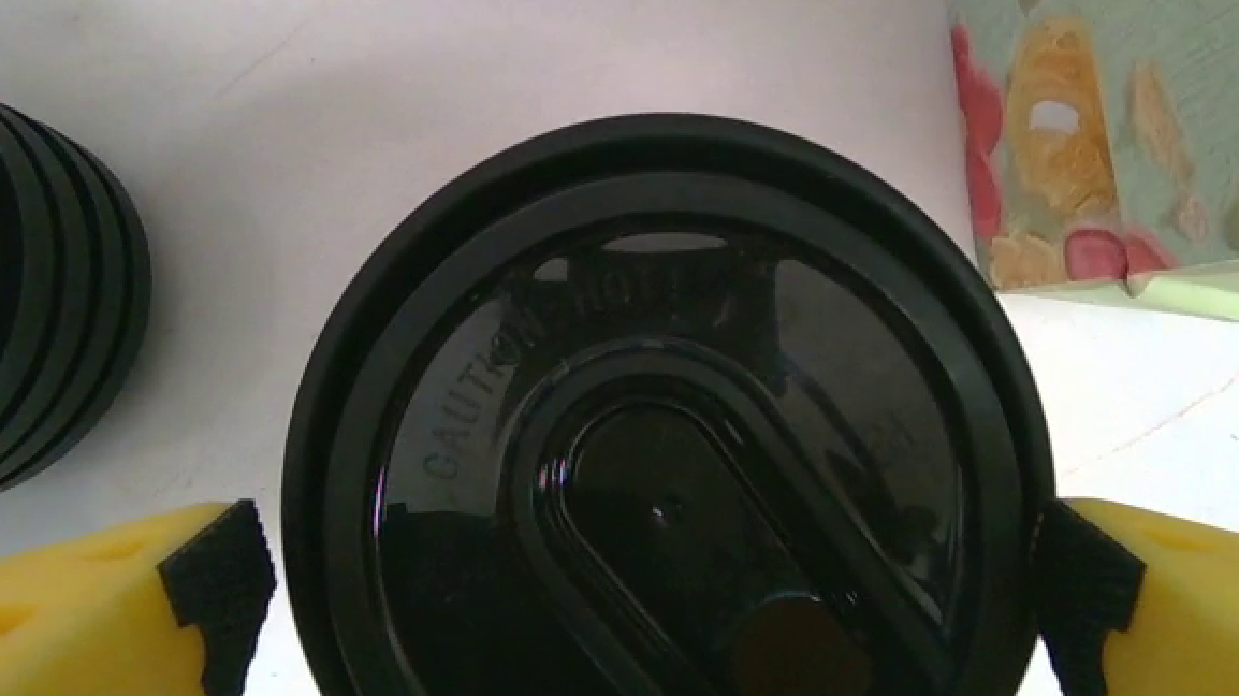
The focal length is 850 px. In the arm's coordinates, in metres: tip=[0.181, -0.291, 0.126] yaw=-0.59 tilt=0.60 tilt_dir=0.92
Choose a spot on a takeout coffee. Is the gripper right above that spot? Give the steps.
Takeout coffee: pixel (662, 510)
Where the gripper would land: (643, 539)
Gap right in the picture ≈ 0.002 m
Gap up in the picture ≈ 0.003 m
Picture right, in the arm's axes = (cos(yaw), sin(yaw)) = (cos(-0.59), sin(-0.59)) = (0.831, -0.556)
Picture up, in the arm's axes = (-sin(yaw), cos(yaw)) = (0.556, 0.831)
Move = gap right × picture right + gap up × picture up = 0.002 × (0.831, -0.556) + 0.003 × (0.556, 0.831) = (0.003, 0.001) m
Target = tip + move = (0.181, -0.291) + (0.003, 0.001) = (0.184, -0.290) m
Length of the move = √(0.003² + 0.001²) = 0.003 m
Lined up (within 0.02 m)? 0.003 < 0.02, so yes
